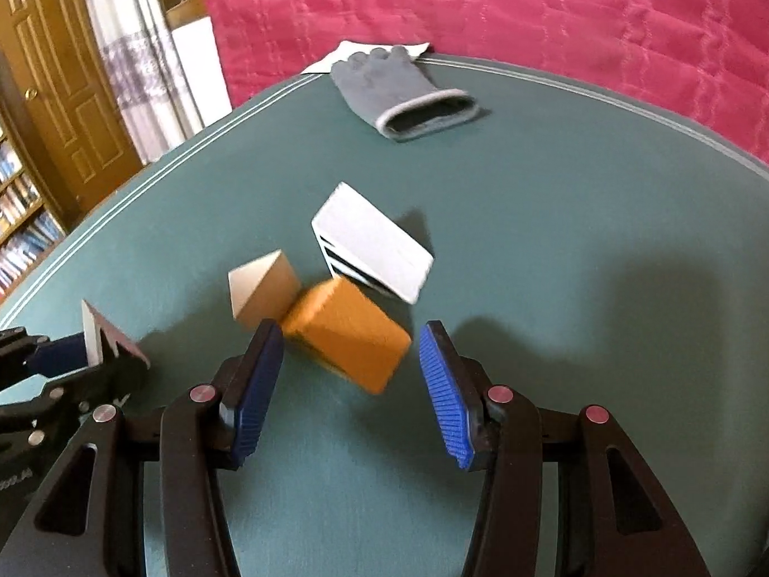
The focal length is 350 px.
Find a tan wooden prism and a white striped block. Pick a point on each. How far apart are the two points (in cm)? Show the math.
Tan wooden prism: at (261, 292), depth ≈ 14.2 cm
White striped block: at (373, 250), depth ≈ 15.3 cm
Offset in the image plane ≈ 5.1 cm
Depth offset = 15.3 - 14.2 = 1.1 cm
Total distance = sqrt(offset in the image plane^2 + depth offset^2) = sqrt(5.1^2 + 1.1^2) = 5.2 cm
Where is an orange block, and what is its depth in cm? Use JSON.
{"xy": [348, 342], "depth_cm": 12.7}
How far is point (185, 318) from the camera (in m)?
0.173
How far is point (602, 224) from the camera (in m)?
0.160
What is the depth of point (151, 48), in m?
1.416
